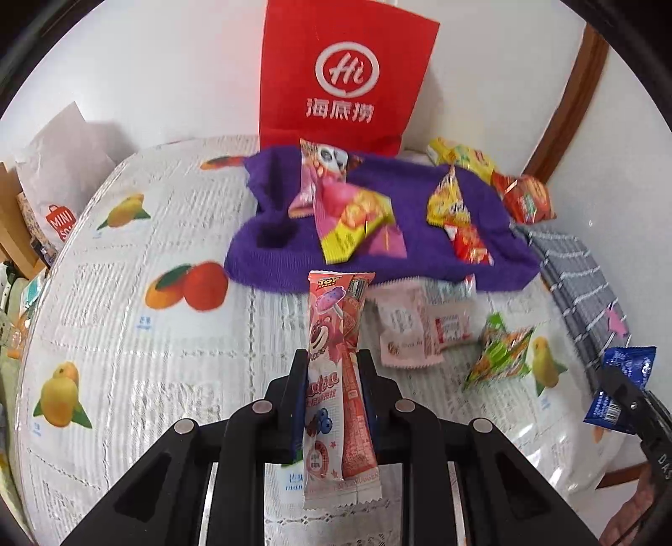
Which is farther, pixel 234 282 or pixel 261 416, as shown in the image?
pixel 234 282

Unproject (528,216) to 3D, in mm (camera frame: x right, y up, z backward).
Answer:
(357, 135, -352)

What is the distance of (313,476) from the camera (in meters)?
0.074

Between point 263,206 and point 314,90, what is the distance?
0.646ft

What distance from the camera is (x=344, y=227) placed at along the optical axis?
0.647ft

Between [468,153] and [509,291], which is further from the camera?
[468,153]

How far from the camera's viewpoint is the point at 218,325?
0.609ft

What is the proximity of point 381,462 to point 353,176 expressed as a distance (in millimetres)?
337

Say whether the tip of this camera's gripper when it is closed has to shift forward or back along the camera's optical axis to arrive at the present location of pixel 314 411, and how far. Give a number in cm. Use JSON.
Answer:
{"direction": "back", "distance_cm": 4.1}

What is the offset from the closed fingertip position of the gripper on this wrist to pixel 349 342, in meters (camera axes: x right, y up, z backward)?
(0.009, 0.012, 0.018)

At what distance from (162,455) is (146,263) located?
0.721 feet

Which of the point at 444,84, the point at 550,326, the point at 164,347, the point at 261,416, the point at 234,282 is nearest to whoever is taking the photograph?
the point at 261,416

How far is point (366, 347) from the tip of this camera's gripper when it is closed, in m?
0.074

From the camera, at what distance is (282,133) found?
32.2 centimetres

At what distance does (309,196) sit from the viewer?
0.857 feet

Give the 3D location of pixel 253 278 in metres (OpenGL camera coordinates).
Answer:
(-0.063, 0.010, -0.204)

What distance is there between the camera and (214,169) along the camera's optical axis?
321 mm

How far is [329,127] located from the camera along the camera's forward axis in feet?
1.048

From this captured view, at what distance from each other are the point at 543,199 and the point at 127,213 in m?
0.722

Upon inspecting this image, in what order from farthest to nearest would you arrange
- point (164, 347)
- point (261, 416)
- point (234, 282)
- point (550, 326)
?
point (550, 326), point (234, 282), point (164, 347), point (261, 416)

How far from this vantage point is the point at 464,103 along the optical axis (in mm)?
375

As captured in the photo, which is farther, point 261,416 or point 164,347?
point 164,347

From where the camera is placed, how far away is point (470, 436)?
62mm

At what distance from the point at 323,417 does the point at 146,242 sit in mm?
257

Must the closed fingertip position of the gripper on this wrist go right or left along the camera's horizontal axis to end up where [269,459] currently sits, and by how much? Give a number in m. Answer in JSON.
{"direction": "left", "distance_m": 0.019}

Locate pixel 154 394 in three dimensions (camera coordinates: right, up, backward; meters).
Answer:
(-0.128, -0.075, -0.145)

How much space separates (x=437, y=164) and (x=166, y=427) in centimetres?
55.4
